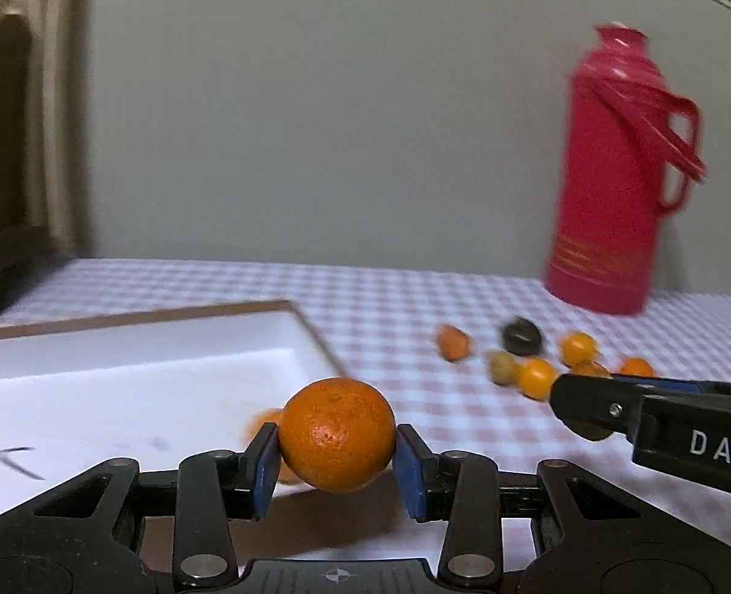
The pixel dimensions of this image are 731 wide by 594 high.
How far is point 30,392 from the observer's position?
271 millimetres

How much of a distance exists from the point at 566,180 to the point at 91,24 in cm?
73.0

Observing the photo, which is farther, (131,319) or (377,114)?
(377,114)

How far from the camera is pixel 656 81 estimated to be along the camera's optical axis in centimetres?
42.0

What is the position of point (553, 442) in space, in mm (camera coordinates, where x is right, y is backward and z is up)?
(129, -280, -97)

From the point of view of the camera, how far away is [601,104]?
447 mm

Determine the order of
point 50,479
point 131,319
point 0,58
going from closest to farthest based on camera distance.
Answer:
1. point 50,479
2. point 131,319
3. point 0,58

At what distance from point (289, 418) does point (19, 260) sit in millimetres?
566

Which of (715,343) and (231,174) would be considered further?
(231,174)

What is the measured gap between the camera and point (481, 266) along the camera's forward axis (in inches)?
25.50

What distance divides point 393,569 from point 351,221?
59.0 centimetres

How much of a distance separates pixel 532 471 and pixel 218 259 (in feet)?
1.759

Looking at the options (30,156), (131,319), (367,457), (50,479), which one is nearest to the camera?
(367,457)

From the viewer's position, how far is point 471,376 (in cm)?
36.0

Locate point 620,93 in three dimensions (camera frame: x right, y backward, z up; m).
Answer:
(0.297, -0.429, 0.238)

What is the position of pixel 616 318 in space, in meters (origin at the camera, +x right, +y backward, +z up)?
(0.309, -0.500, -0.022)

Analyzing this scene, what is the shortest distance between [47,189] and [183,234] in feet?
0.776

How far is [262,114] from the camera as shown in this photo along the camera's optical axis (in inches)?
22.87

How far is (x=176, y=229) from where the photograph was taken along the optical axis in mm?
635

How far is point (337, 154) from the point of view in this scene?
0.600m

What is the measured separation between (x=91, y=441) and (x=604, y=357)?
440mm

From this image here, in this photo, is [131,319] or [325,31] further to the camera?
[325,31]

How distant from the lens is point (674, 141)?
47.2 cm
